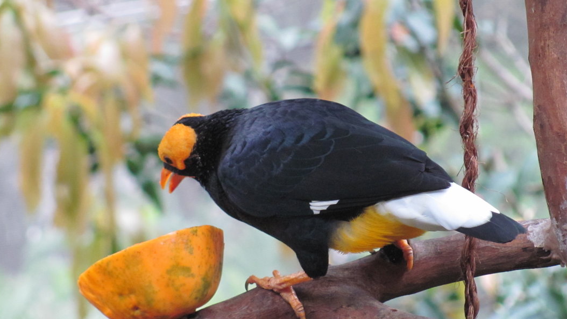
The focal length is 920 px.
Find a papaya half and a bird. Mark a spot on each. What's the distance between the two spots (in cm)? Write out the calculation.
Papaya half: at (156, 278), depth ≈ 54.8 cm
Bird: at (320, 183), depth ≈ 57.8 cm
Gap across the image ≈ 11.3 cm
Depth gap = 57.8 − 54.8 = 3.0 cm
Straight-line distance = √(gap across the image² + depth gap²) = √(11.3² + 3.0²) = 11.7 cm
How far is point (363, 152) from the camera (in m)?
0.577
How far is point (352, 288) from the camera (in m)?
0.579
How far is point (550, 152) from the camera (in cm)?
53.6
